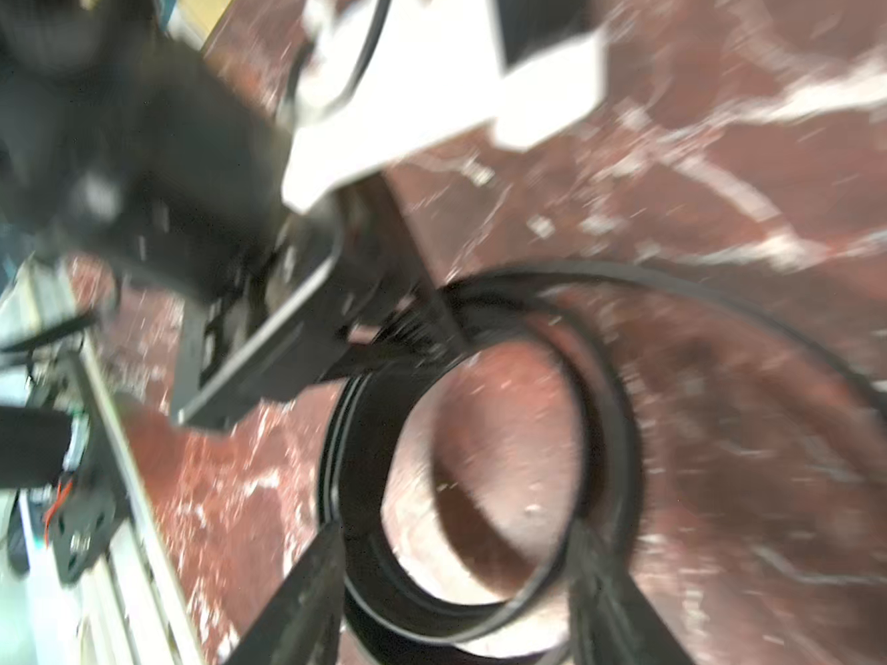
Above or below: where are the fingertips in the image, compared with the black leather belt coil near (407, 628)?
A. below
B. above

B

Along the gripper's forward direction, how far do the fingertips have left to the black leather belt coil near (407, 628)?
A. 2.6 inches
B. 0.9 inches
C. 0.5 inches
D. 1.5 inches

D

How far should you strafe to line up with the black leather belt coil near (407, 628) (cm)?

left by 1.8 centimeters

